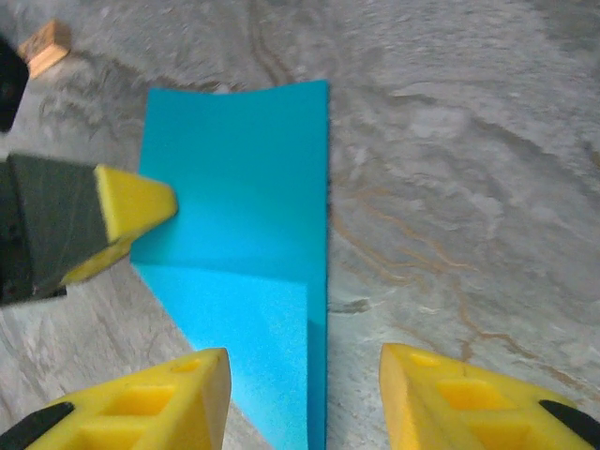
Q1. What's the camera depth reading for the paper near (234, 215)?
A1. Approx. 18.8 centimetres

Q2. What's the camera depth reading for the spot at (292, 42)?
A2. Approx. 20.8 centimetres

Q3. What's the camera depth reading for the spot at (232, 433)?
A3. Approx. 18.5 centimetres

Q4. What's the camera depth reading for the spot at (54, 324)?
A4. Approx. 27.3 centimetres

Q5. What's the camera depth reading for the spot at (181, 344)?
A5. Approx. 21.1 centimetres

Q6. What's the camera depth reading for the spot at (111, 395)?
A6. Approx. 6.8 centimetres

